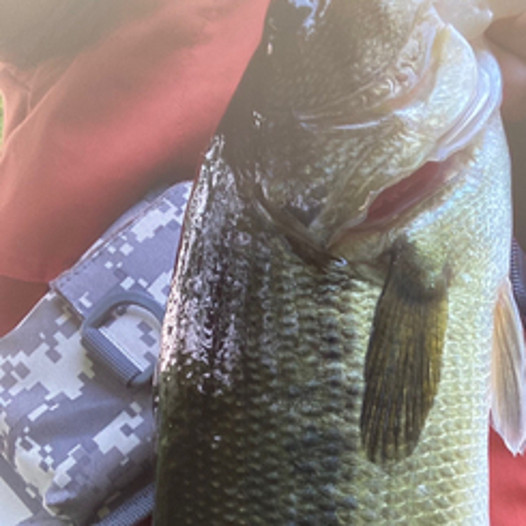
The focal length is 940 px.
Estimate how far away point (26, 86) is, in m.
0.407
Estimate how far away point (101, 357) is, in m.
0.371
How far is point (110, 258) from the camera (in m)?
0.380
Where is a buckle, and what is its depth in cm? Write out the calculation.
Location: (112, 348)
Edges: (117, 288), (125, 385)
Apparent size = √((125 − 117)² + (385 − 288)²) = 97 px
Actual size ≈ 3.8 cm
Distance from the camera = focal length × actual size ÷ apparent size = 940 × 3.8 ÷ 97 = 36.8 cm
